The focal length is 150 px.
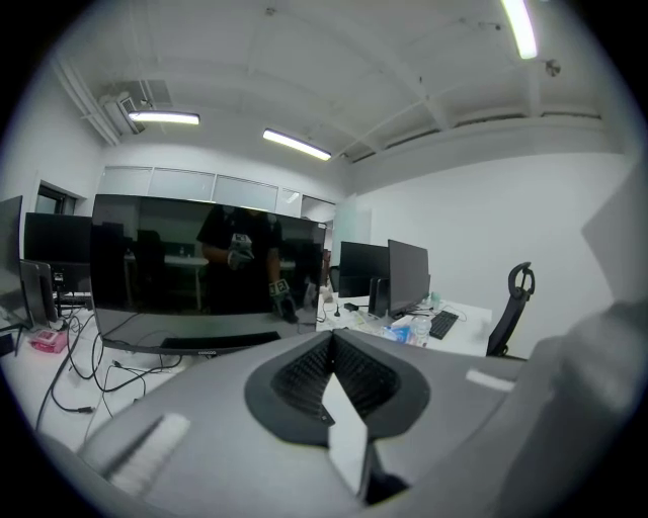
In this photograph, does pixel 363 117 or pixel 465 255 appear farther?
pixel 363 117

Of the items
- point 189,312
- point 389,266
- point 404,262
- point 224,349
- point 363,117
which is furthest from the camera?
point 363,117

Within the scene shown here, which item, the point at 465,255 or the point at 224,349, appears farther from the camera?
the point at 465,255

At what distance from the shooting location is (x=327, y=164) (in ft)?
10.65

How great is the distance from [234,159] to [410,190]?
3.12 metres

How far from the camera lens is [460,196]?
1.59m

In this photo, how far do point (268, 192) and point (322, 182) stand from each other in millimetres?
1236

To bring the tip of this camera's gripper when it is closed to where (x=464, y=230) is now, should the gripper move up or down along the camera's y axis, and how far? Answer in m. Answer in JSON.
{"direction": "up", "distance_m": 0.405}

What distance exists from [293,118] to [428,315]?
3.53m

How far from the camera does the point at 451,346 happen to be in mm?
518

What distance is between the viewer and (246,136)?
7.322 feet

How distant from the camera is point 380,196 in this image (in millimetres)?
2803

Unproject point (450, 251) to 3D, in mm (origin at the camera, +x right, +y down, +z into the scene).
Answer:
(1659, -80, 1713)

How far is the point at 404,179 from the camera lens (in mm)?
2355

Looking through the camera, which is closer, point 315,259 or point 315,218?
point 315,259

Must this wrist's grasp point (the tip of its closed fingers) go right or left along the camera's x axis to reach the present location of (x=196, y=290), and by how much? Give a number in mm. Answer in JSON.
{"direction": "left", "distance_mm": 292}

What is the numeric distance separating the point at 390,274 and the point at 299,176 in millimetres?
2981

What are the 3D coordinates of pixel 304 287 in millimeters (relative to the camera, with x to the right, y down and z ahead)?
(-61, 86, 422)

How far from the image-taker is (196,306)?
274 millimetres

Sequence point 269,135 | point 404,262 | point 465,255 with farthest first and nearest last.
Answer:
point 269,135
point 465,255
point 404,262

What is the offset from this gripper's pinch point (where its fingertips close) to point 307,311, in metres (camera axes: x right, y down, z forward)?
(-0.063, 0.106, 0.325)

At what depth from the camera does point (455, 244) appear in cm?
165.8

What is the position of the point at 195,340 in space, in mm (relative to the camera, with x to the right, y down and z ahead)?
(-310, 199, 272)

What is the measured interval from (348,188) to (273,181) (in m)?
1.85

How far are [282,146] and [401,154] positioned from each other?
234.3cm

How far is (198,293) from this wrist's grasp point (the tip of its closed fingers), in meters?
0.34

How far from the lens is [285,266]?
1.259 feet
